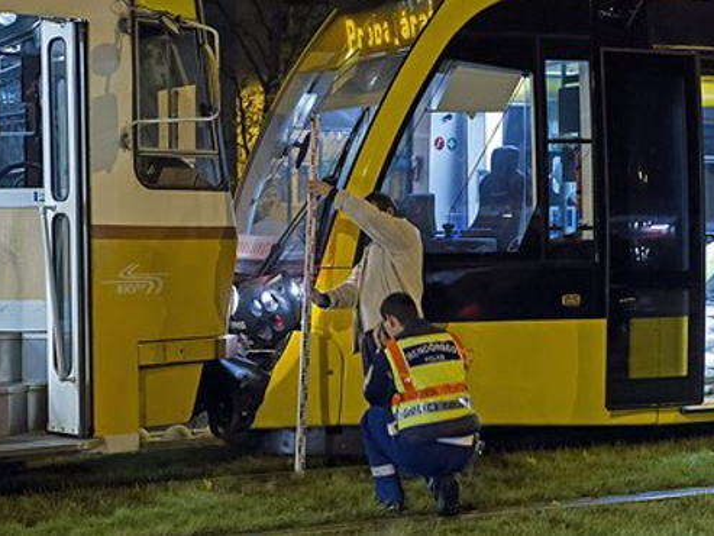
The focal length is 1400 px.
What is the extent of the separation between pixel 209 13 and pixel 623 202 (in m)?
10.1

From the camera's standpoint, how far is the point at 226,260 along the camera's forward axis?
8.07 metres

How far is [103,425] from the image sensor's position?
7526 millimetres

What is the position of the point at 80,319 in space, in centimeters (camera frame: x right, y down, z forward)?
(-148, 27, 746)

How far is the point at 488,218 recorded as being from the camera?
8.90 metres

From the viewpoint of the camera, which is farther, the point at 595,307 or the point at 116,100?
the point at 595,307

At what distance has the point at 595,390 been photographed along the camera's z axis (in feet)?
29.8

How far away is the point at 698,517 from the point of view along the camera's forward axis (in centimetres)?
734

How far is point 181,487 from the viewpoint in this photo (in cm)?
808

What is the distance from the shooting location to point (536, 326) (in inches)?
350

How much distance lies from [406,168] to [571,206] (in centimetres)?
113

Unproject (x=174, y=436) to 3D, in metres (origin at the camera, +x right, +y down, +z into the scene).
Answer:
(-1.03, 0.95, 7.89)

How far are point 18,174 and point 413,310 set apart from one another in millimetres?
2500

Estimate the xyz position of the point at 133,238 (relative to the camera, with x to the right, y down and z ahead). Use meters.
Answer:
(-1.21, -0.16, 7.59)

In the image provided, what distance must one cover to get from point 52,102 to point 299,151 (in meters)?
2.36

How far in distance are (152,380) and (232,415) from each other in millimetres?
777

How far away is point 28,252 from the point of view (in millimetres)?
8018

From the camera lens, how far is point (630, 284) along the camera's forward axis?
9.19 metres

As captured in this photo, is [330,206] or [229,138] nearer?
[330,206]

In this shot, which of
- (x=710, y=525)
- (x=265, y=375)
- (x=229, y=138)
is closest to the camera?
(x=710, y=525)

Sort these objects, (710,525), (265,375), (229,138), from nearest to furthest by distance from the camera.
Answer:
(710,525), (265,375), (229,138)

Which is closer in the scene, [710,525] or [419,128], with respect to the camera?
[710,525]

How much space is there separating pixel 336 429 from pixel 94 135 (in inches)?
98.7
